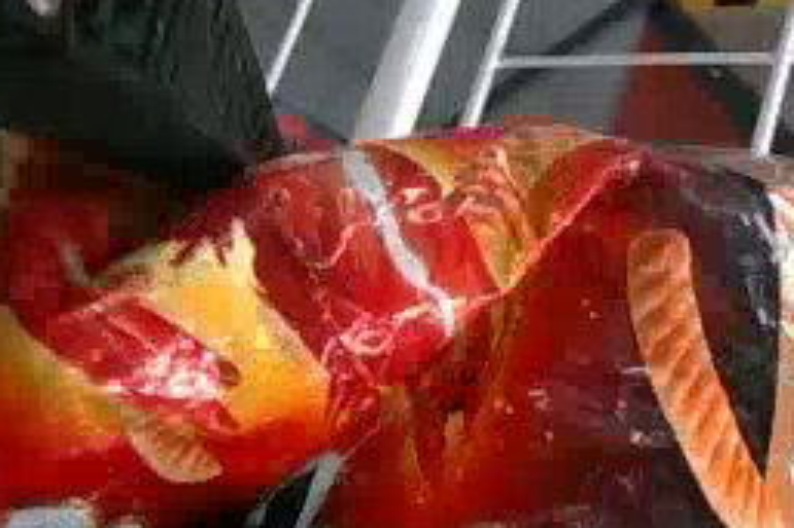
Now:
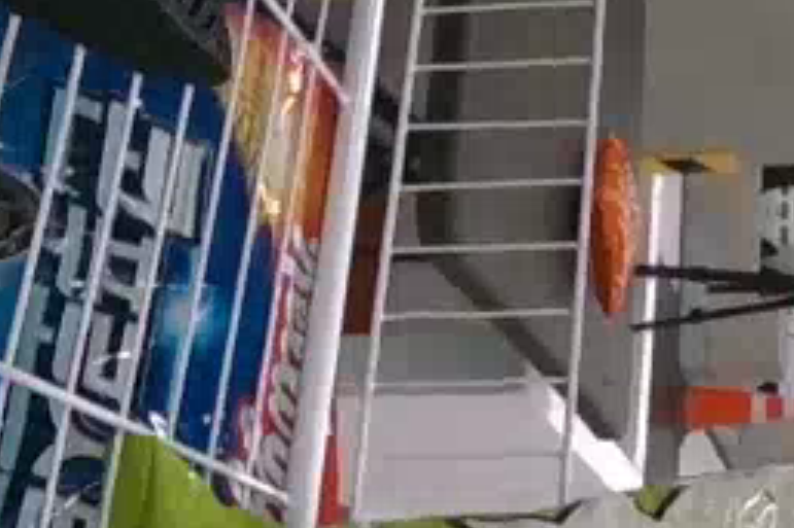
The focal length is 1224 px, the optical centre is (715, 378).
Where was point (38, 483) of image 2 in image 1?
out of view
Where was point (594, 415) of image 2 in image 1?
out of view
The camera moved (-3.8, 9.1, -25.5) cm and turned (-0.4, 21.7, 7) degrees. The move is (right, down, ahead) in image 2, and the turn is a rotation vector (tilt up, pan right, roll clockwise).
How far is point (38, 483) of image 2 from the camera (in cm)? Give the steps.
Same point in image 1: out of view, so can't triangulate
Estimated depth ≈ 38.1 cm
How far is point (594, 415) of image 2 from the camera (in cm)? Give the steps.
Same point in image 1: out of view, so can't triangulate
Estimated depth ≈ 165.6 cm
